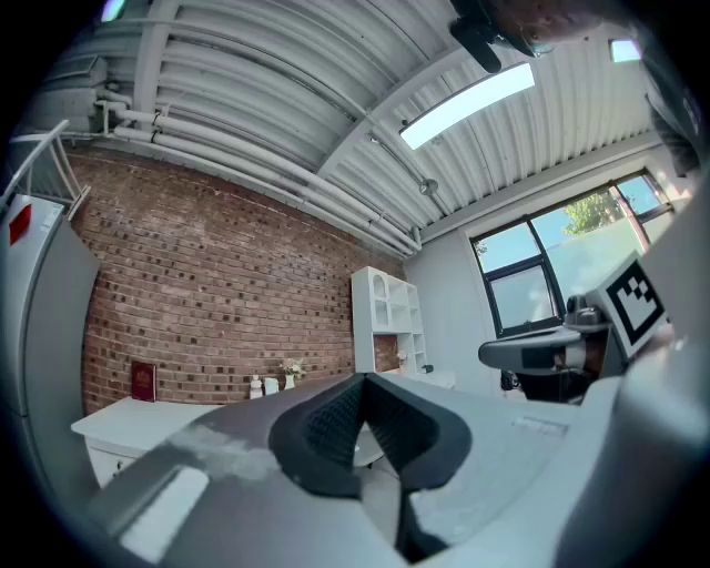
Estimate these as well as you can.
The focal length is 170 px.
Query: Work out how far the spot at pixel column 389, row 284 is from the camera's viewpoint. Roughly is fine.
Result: Looks like 1.86 metres.
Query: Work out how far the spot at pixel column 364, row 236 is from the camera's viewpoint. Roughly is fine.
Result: Looks like 2.26 metres.
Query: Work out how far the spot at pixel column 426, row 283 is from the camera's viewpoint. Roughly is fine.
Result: Looks like 2.40 metres.
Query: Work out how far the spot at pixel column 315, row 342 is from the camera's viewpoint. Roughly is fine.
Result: Looks like 1.36 metres.
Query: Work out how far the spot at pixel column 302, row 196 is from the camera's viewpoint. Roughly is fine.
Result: Looks like 1.49 metres.
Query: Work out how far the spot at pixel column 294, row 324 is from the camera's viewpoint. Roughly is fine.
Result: Looks like 1.28 metres.
